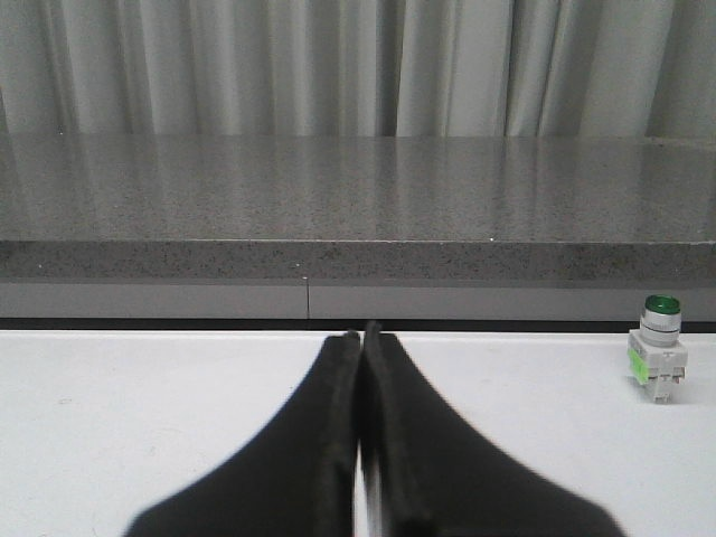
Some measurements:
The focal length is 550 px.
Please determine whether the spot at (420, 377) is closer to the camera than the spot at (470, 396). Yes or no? yes
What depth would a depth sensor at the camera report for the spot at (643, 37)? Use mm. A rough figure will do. 1072 mm
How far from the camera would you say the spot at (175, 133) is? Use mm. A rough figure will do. 1129 mm
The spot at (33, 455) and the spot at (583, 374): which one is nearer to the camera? the spot at (33, 455)
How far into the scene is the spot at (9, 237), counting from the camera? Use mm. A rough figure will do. 525 mm
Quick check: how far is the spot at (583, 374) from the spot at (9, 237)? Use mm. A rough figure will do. 540 mm
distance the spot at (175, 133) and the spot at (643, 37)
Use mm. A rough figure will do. 946 mm
